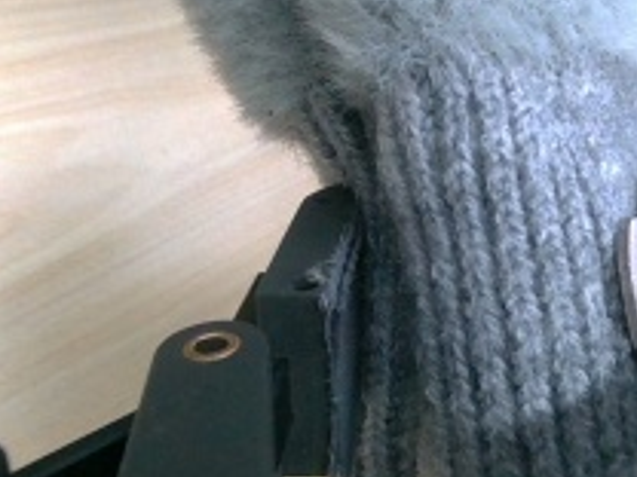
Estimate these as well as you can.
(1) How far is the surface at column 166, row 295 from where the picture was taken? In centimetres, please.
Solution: 23.0 centimetres
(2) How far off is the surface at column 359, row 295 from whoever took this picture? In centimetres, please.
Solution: 8.8 centimetres
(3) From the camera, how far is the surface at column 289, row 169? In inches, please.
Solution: 10.6 inches
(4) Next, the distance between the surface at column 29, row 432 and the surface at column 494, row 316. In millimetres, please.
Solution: 162 millimetres
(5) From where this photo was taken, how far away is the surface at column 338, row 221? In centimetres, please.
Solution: 9.1 centimetres
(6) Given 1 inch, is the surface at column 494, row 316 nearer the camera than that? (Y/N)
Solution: N
